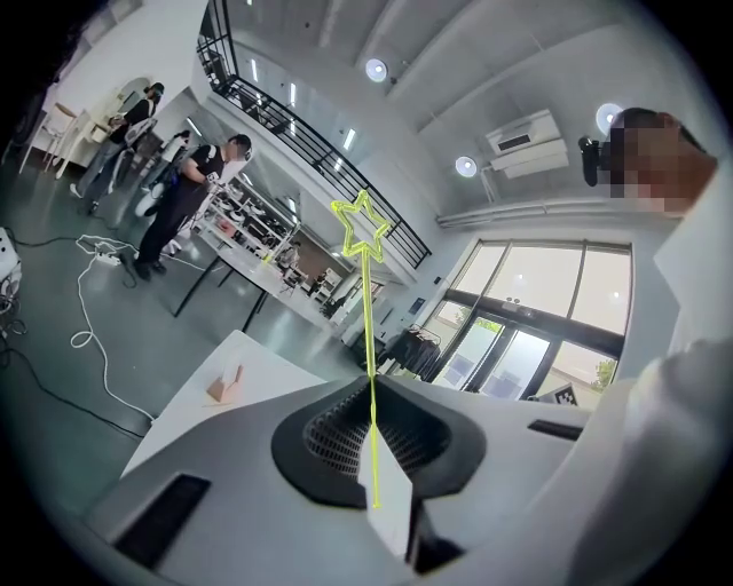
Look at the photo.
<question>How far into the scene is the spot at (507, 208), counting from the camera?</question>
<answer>299 cm</answer>
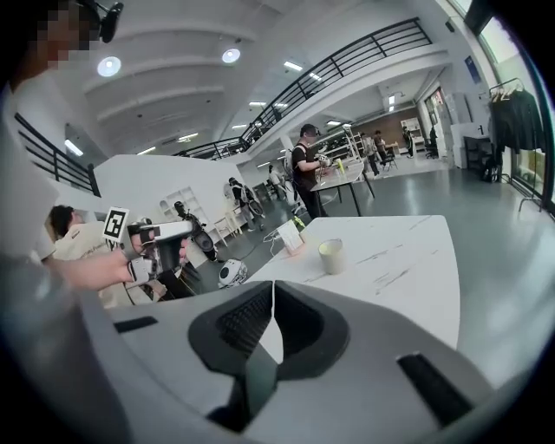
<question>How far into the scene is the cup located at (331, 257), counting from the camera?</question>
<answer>38 cm</answer>
